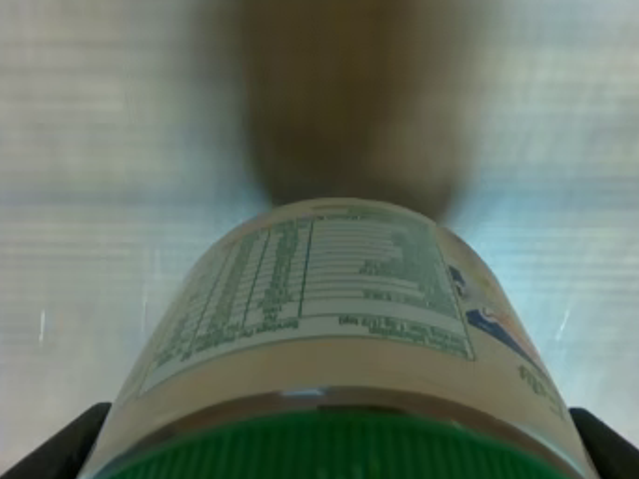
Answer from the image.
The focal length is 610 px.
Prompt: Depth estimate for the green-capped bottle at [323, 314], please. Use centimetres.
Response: ~8 centimetres

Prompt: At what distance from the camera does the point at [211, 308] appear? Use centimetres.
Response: ~9 centimetres

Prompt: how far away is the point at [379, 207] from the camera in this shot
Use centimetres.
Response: ~11 centimetres

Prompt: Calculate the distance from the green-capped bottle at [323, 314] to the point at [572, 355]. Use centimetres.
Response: ~11 centimetres

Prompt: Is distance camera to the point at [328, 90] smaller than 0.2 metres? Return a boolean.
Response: True

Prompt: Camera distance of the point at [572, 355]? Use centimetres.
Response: ~16 centimetres

